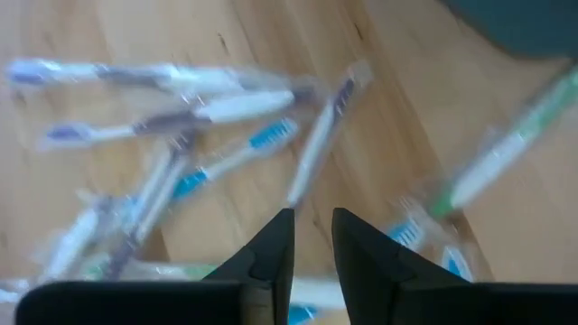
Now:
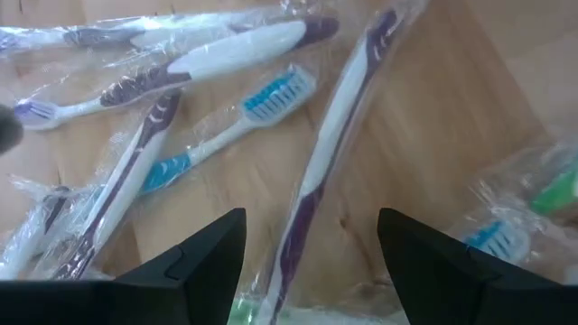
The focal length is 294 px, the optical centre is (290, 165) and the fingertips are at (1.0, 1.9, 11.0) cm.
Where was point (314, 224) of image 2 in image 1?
[296, 223]
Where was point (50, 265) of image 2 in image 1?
[101, 254]
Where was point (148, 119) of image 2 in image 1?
[174, 147]
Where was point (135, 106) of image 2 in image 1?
[159, 135]
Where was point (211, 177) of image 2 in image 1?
[222, 190]
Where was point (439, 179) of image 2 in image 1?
[375, 193]
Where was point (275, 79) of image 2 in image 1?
[272, 126]
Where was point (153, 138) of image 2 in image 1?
[180, 161]
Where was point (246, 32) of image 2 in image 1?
[252, 95]
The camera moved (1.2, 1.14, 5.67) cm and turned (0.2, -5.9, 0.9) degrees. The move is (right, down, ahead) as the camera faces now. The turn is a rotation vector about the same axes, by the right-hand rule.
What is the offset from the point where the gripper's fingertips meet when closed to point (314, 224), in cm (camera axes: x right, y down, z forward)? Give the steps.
Same point in image 1: (296, 223)
Lens distortion: small
Corrected for the turn = (296, 223) rotated by (-0.2, 5.9, -0.9) degrees = (327, 224)
Parallax in x = 327 - 314 = 13 px
Pixels from centre = 327 - 290 = 37 px
Depth = (focal length * move right - pixels from centre * move ahead) / parallax = (294 * 1.2 - 37 * 5.67) / 13 = (352.8 - 209.79) / 13 = 143.01 / 13 = 11.0 cm
Right of the camera = (x - centre x) * depth / focal length = (314 - 290) * 11.0 / 294 = 0.9 cm
Down from the camera = (y - centre y) * depth / focal length = (224 - 165) * 11.0 / 294 = 2.2 cm
From the fingertips = (right, down, depth) - fingertips = (0.9, 2.2, 11.0) - (1.0, 1.9, 11.0) = (-0.1, 0.3, 0.0) cm
Is that point where the fingertips would close? yes
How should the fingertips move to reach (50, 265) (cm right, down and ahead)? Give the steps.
Same point in image 1: (101, 254)
Lens distortion: small
Corrected for the turn = (101, 254) rotated by (-0.2, 5.9, -0.9) degrees = (142, 253)
Parallax in x = 142 - 50 = 92 px
Pixels from centre = 142 - 290 = -148 px
Depth = (focal length * move right - pixels from centre * move ahead) / parallax = (294 * 1.2 - (-148) * 5.67) / 92 = (352.8 - (-839.16)) / 92 = 1191.96 / 92 = 13.0 cm
Right of the camera: about -10.8 cm
Down from the camera: about 4.5 cm
From the fingertips = (right, down, depth) - fingertips = (-10.8, 4.5, 13.0) - (1.0, 1.9, 11.0) = (-11.8, 2.6, 2.0) cm
Is that point where the fingertips would close? no
